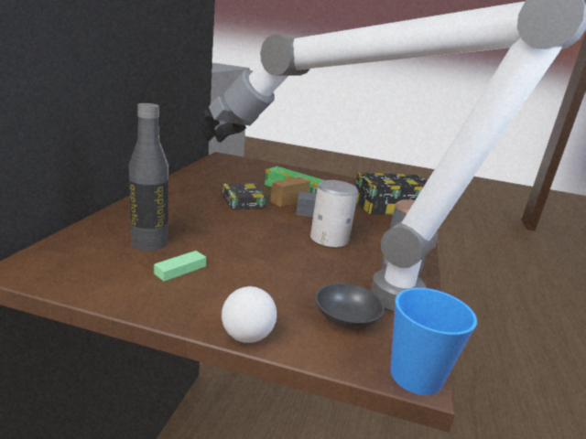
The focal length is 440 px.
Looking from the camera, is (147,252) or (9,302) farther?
(147,252)

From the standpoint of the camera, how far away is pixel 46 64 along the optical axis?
68.7 centimetres

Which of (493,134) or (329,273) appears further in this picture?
(329,273)

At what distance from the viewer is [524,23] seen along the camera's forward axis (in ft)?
1.511

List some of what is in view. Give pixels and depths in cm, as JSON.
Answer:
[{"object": "block", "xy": [288, 190], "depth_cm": 97.3}, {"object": "bottle", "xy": [148, 184], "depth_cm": 68.0}, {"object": "cup", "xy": [424, 346], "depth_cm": 46.1}]

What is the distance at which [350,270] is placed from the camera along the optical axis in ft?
2.440

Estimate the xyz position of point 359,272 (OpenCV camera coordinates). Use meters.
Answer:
(0.112, 0.089, 0.742)

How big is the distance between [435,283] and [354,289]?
174 mm

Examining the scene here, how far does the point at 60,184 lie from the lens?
0.771m

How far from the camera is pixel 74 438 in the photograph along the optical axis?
3.183 feet

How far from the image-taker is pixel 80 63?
0.757m

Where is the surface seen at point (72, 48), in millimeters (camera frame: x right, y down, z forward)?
(-366, -286, 734)

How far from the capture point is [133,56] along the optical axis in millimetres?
896

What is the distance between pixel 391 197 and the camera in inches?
39.09

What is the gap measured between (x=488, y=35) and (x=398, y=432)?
143.5cm

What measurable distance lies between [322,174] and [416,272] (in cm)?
65.3

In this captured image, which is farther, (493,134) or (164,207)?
(164,207)

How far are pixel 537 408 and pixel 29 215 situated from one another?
1882 mm
